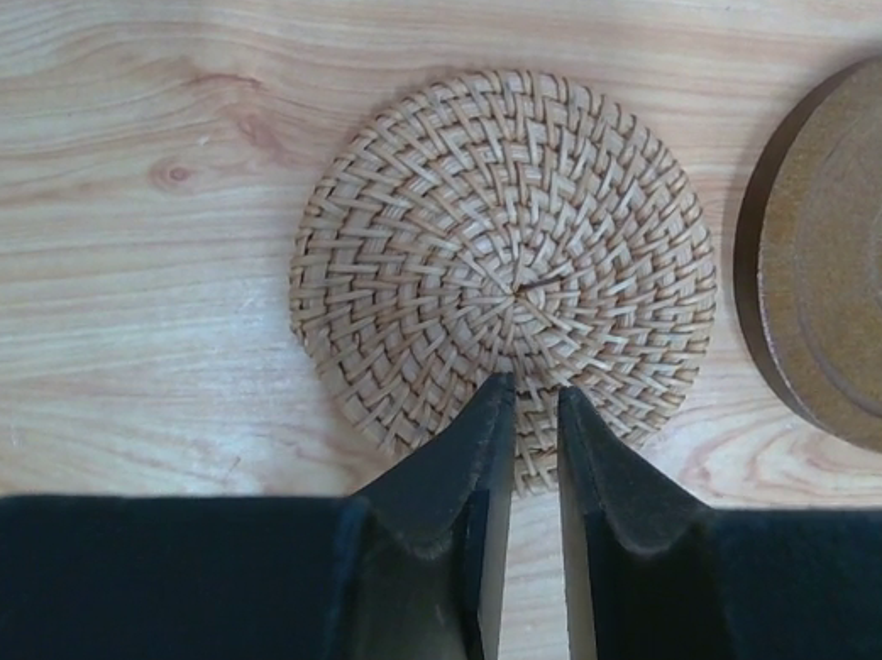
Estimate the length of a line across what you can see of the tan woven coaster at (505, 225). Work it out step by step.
True size ≈ 9.9 cm
Edge pixels: (307, 209), (707, 335)
Size in the image = sqrt((707 - 307)^2 + (335 - 209)^2) = 419 px
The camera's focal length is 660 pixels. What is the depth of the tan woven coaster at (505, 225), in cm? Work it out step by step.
Depth = focal length * true size / size in the image = 660 * 9.9 / 419 = 15.6 cm
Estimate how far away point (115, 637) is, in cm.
3.0
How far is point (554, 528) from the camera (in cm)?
17.0
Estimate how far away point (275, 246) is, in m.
0.14
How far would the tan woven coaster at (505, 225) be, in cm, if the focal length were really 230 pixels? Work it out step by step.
Depth = focal length * true size / size in the image = 230 * 9.9 / 419 = 5.4 cm
